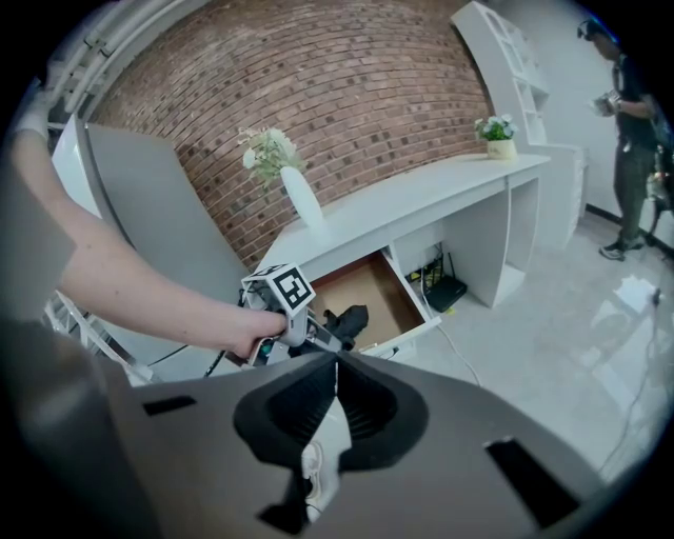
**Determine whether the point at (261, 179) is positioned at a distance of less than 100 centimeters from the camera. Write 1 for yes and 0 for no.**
1

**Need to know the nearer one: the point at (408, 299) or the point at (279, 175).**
the point at (408, 299)

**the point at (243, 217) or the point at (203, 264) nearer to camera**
the point at (203, 264)

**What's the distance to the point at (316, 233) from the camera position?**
43 centimeters

